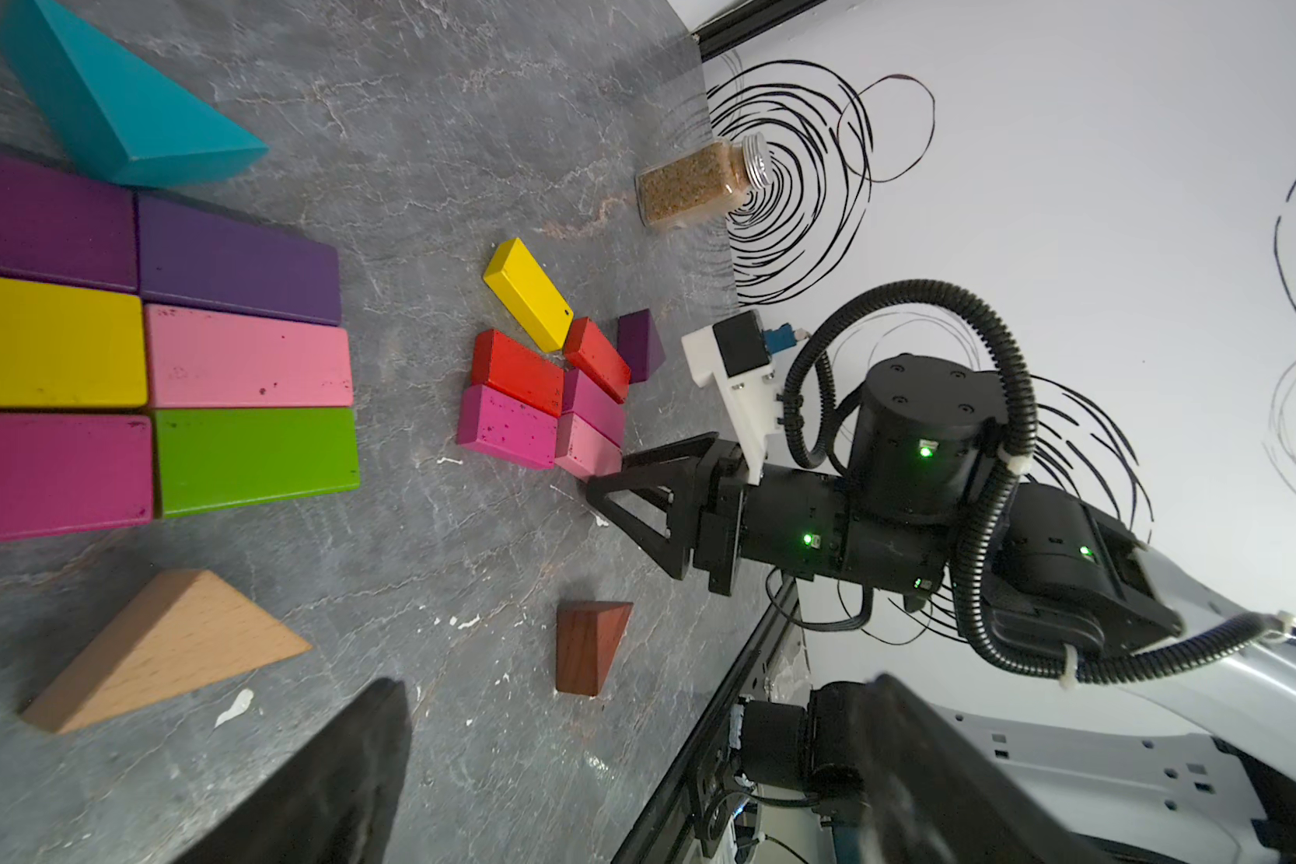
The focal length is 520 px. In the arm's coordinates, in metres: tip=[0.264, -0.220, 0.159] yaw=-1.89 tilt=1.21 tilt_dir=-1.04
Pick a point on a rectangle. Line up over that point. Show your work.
Rectangle: at (131, 352)
Spot straight below the gripper: (270, 655)
Error right in the picture ≈ -0.044 m
Error up in the picture ≈ 0.077 m
Picture right, in the arm's axes = (cos(yaw), sin(yaw)) = (cos(-1.89), sin(-1.89)) = (-0.314, -0.949)
Picture up, in the arm's axes = (-sin(yaw), cos(yaw)) = (0.949, -0.314)
Move = error right * picture right + error up * picture up = -0.044 * (-0.314, -0.949) + 0.077 * (0.949, -0.314) = (0.087, 0.018) m
Target = tip + move = (0.264, -0.220) + (0.087, 0.018) = (0.351, -0.202) m
Distance to move = sqrt(0.087^2 + 0.018^2) = 0.089 m
Already lined up (within 0.02 m)? 0.089 >= 0.02, so no
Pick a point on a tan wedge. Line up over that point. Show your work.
Tan wedge: at (162, 648)
Spot straight below the gripper: (270, 655)
Error right in the picture ≈ -0.027 m
Error up in the picture ≈ 0.005 m
Picture right, in the arm's axes = (cos(yaw), sin(yaw)) = (cos(-1.89), sin(-1.89)) = (-0.314, -0.949)
Picture up, in the arm's axes = (-sin(yaw), cos(yaw)) = (0.949, -0.314)
Move = error right * picture right + error up * picture up = -0.027 * (-0.314, -0.949) + 0.005 * (0.949, -0.314) = (0.013, 0.024) m
Target = tip + move = (0.264, -0.220) + (0.013, 0.024) = (0.277, -0.196) m
Distance to move = sqrt(0.013^2 + 0.024^2) = 0.027 m
Already lined up (within 0.02 m)? 0.027 >= 0.02, so no
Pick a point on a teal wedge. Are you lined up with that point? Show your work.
Teal wedge: at (116, 107)
Spot straight below the gripper: (270, 655)
Error right in the picture ≈ -0.065 m
Error up in the picture ≈ 0.132 m
Picture right, in the arm's axes = (cos(yaw), sin(yaw)) = (cos(-1.89), sin(-1.89)) = (-0.314, -0.949)
Picture up, in the arm's axes = (-sin(yaw), cos(yaw)) = (0.949, -0.314)
Move = error right * picture right + error up * picture up = -0.065 * (-0.314, -0.949) + 0.132 * (0.949, -0.314) = (0.146, 0.020) m
Target = tip + move = (0.264, -0.220) + (0.146, 0.020) = (0.410, -0.200) m
Distance to move = sqrt(0.146^2 + 0.020^2) = 0.147 m
Lined up (within 0.02 m)? 0.147 >= 0.02, so no
